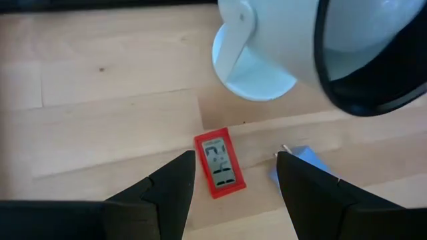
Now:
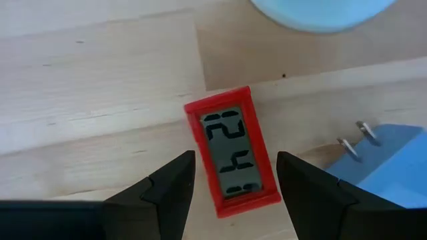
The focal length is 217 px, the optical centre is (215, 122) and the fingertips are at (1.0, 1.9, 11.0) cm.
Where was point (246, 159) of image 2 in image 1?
[227, 165]
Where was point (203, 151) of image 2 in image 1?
[204, 162]
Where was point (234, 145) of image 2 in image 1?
[220, 158]
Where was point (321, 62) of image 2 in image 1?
[261, 115]
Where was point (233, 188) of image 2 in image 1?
[220, 182]
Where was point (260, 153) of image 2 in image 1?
[234, 162]
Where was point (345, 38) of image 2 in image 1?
[272, 103]
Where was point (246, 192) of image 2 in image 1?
[227, 184]
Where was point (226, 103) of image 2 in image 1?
[216, 135]
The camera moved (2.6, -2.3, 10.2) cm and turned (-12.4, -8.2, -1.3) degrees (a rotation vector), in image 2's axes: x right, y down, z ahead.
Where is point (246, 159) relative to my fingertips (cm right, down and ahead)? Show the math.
Same point in image 1: (227, 165)
Lens distortion: small
Corrected for the turn = (227, 165) rotated by (12.4, 8.2, 1.3) degrees = (258, 118)
Parallax in y = 118 − 159 = -41 px
Pixels from centre = 118 − 122 = -4 px
Depth = (focal length × move down − pixels from centre × move ahead) / parallax = (217 × (-2.3) − (-4) × 10.2) / (-41) = (-499.1 − (-40.8)) / (-41) = -458.3 / (-41) = 11.2 cm
Right of the camera = (x − centre x) × depth / focal length = (246 − 215) × 11.2 / 217 = 1.6 cm
Down from the camera = (y − centre y) × depth / focal length = (159 − 122) × 11.2 / 217 = 1.9 cm
From the fingertips = (right, down, depth) − fingertips = (1.6, 1.9, 11.2) − (1.0, 1.9, 11.0) = (0.6, 0.0, 0.2) cm
Between the fingers? yes
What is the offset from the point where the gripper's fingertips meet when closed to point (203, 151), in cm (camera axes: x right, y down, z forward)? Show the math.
Same point in image 1: (204, 162)
Lens distortion: small
Corrected for the turn = (204, 162) rotated by (12.4, 8.2, 1.3) degrees = (235, 115)
Parallax in y = 115 − 151 = -36 px
Pixels from centre = 115 − 122 = -7 px
Depth = (focal length × move down − pixels from centre × move ahead) / parallax = (217 × (-2.3) − (-7) × 10.2) / (-36) = (-499.1 − (-71.4)) / (-36) = -427.7 / (-36) = 11.9 cm
Right of the camera = (x − centre x) × depth / focal length = (203 − 215) × 11.9 / 217 = -0.7 cm
Down from the camera = (y − centre y) × depth / focal length = (151 − 122) × 11.9 / 217 = 1.6 cm
From the fingertips = (right, down, depth) − fingertips = (-0.7, 1.6, 11.9) − (1.0, 1.9, 11.0) = (-1.7, -0.3, 0.9) cm
Between the fingers? maybe
